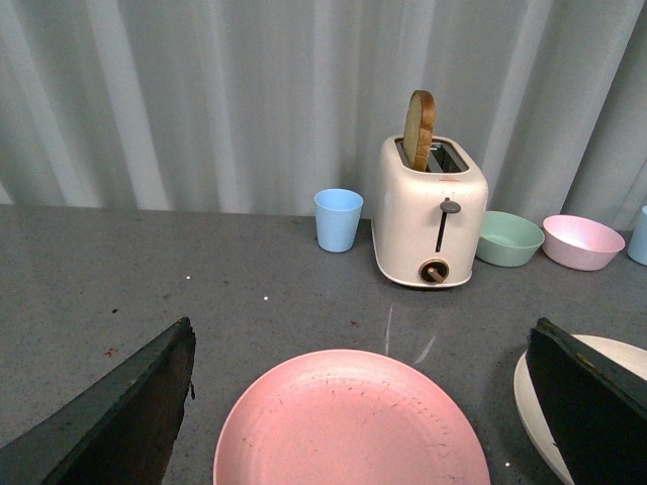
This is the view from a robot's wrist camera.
Operator: Would moving the gripper 400 millimetres in its pointing direction leave it still before the pink plate seen at (x=349, y=423)? Return a boolean.
Robot: False
